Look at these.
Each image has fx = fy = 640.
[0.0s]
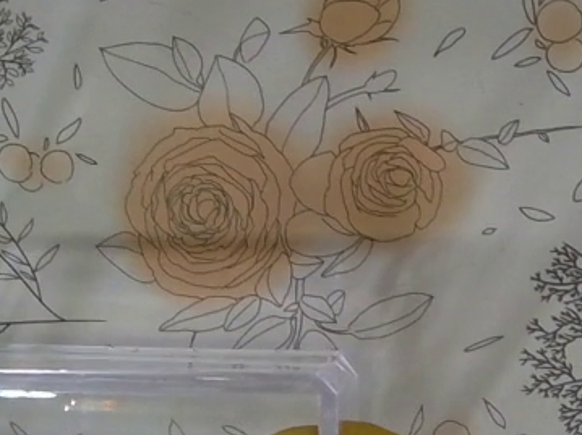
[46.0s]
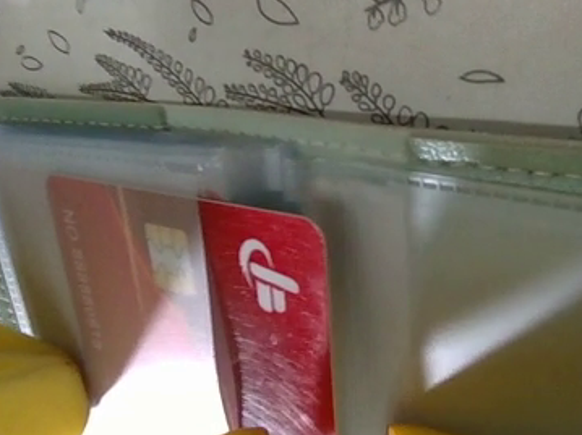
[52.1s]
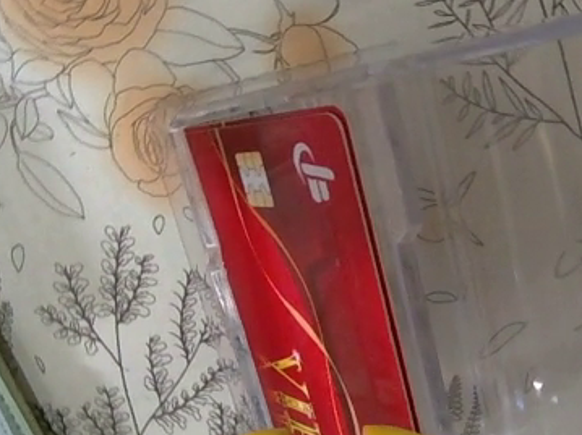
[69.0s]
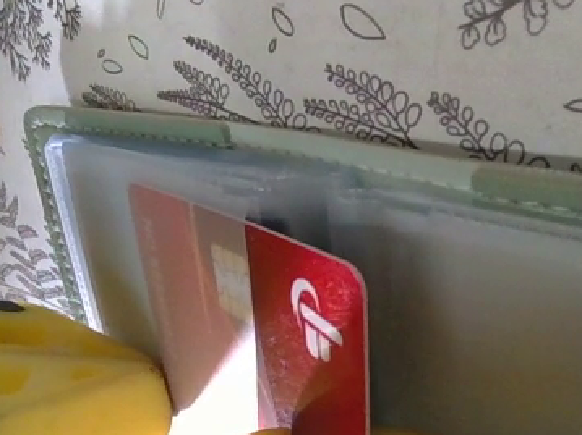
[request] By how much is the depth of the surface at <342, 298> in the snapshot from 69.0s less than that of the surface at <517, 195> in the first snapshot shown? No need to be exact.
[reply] 65 mm.
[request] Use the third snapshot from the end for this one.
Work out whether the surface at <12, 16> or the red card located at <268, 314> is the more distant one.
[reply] The surface at <12, 16>.
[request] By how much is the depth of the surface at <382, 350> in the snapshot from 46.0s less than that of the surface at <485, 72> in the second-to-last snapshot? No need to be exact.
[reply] 48 mm.
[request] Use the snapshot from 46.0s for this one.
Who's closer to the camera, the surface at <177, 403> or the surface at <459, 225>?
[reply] The surface at <459, 225>.
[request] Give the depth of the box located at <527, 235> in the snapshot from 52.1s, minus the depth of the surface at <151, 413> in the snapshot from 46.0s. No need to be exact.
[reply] 29 mm.
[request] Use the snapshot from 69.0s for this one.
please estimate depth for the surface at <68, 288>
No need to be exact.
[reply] 163 mm.
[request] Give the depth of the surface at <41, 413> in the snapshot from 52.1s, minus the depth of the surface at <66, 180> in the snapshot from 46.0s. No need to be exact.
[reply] 64 mm.
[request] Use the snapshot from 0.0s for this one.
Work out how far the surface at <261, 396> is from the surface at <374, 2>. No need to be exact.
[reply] 95 mm.
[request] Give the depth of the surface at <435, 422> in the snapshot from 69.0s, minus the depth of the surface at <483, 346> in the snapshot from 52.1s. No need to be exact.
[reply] -71 mm.
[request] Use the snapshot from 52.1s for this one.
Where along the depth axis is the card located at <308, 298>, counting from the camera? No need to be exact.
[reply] 119 mm.
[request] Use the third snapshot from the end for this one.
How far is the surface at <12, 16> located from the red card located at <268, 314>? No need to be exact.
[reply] 74 mm.
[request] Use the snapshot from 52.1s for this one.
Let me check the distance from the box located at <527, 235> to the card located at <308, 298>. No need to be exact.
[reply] 62 mm.
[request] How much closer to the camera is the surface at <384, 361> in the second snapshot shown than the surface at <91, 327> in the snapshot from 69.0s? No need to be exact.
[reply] 50 mm.
